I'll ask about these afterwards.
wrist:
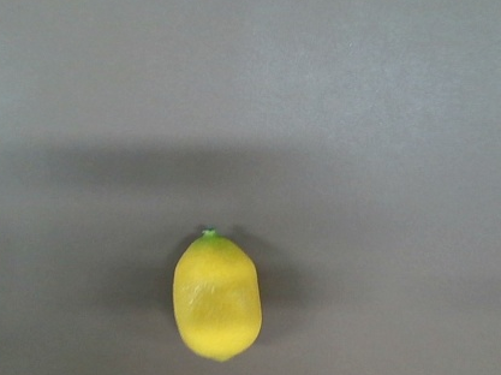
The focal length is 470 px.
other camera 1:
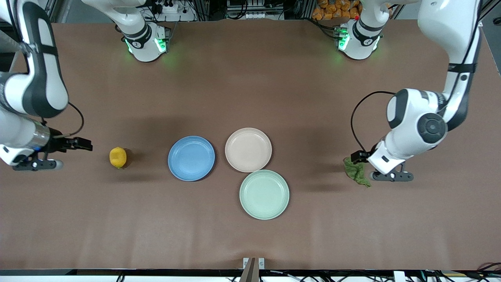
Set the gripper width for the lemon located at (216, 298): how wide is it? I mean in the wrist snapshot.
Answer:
Close to 6.0 cm.
